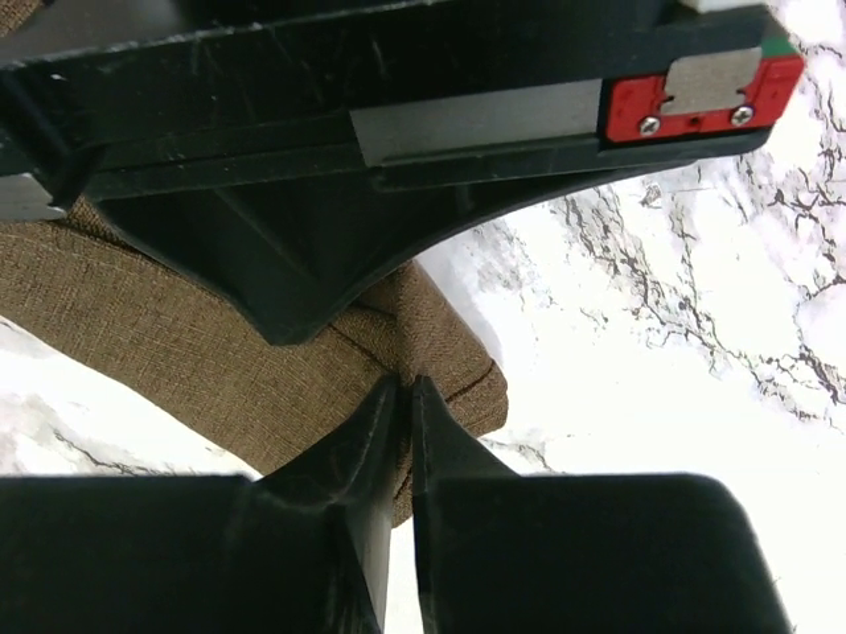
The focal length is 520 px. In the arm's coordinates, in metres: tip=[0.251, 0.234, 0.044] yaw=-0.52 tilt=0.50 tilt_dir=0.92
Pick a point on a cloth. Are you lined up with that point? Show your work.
Cloth: at (83, 291)
Where the gripper would land: (405, 388)
Error right in the picture ≈ -0.087 m
Error up in the picture ≈ 0.029 m
Picture right, in the arm's axes = (cos(yaw), sin(yaw)) = (cos(-0.52), sin(-0.52)) = (0.868, -0.497)
Picture up, in the arm's axes = (-sin(yaw), cos(yaw)) = (0.497, 0.868)
Move = error right · picture right + error up · picture up = -0.087 · (0.868, -0.497) + 0.029 · (0.497, 0.868) = (-0.061, 0.068) m
New position = tip + move = (0.251, 0.234) + (-0.061, 0.068) = (0.190, 0.302) m
Length of the move = √((-0.061)² + 0.068²) = 0.091 m
Lined up (within 0.02 m)? 0.091 ≥ 0.02, so no
